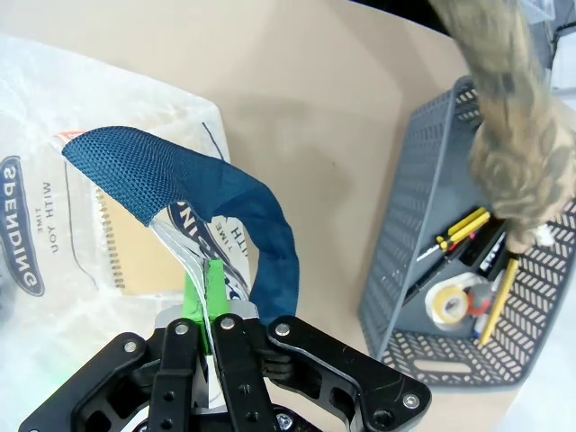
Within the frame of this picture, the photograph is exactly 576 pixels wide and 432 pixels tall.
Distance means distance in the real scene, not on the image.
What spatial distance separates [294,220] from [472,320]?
9.60 inches

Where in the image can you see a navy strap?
(207, 193)

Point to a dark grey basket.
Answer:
(401,243)

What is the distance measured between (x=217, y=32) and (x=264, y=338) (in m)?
0.272

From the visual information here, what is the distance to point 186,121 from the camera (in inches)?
10.45

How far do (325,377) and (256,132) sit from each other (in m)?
0.234

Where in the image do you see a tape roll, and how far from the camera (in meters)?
(447,301), 0.325 meters

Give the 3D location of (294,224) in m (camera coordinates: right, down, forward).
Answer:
(0.002, 0.002, 0.301)

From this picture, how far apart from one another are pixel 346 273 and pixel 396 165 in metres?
0.116

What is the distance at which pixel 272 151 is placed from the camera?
0.943 ft

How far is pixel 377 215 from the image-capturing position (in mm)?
309

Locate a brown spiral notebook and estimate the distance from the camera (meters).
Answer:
[135, 256], 0.273 meters

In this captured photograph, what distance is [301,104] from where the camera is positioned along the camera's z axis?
11.11 inches

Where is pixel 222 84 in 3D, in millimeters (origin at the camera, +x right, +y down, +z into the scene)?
(-62, -124, 271)

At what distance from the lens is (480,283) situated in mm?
322

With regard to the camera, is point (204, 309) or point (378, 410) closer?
point (378, 410)

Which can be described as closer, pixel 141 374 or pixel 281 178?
pixel 141 374

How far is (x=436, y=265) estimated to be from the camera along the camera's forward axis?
1.059 feet

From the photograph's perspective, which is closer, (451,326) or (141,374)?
(141,374)

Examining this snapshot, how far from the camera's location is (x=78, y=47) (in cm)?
24.7

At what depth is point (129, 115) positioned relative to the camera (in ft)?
0.843
